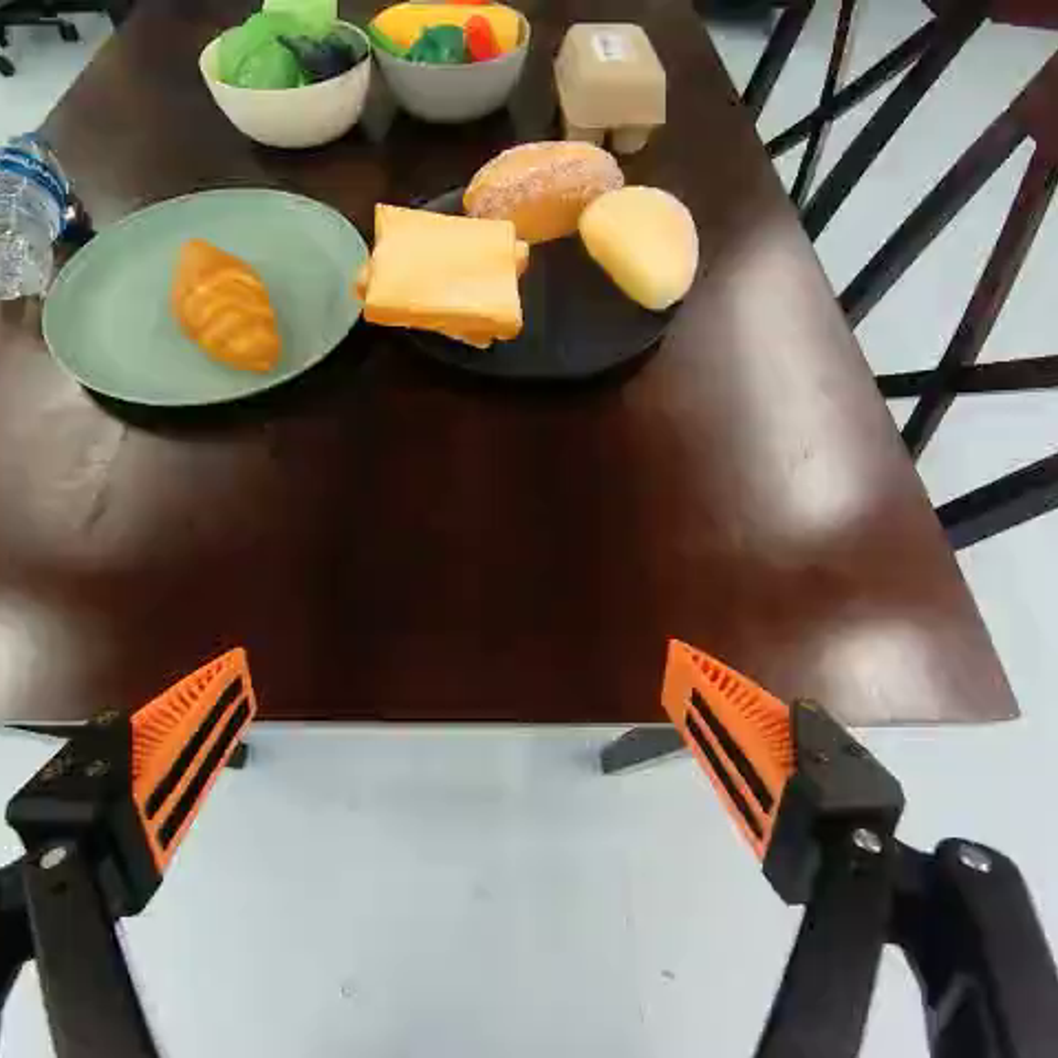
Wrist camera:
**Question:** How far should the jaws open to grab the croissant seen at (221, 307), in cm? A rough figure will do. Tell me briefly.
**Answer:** The width of the croissant seen at (221, 307) is 9 cm.

